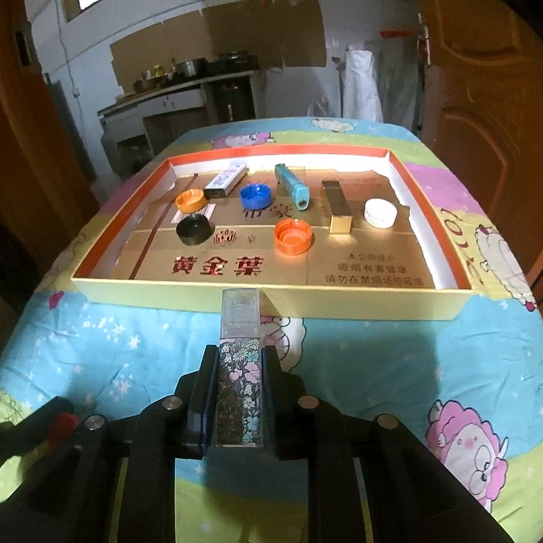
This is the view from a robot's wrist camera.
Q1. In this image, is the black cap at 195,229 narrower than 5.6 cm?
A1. yes

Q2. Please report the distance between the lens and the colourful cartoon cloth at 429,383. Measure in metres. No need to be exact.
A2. The camera is 0.12 m from the colourful cartoon cloth at 429,383.

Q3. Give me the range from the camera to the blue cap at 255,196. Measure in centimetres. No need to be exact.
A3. 24 cm, roughly.

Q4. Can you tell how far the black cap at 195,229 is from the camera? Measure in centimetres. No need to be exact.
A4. I'd estimate 22 cm.

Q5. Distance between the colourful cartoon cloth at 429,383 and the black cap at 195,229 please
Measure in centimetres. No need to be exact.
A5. Somewhere around 21 cm.

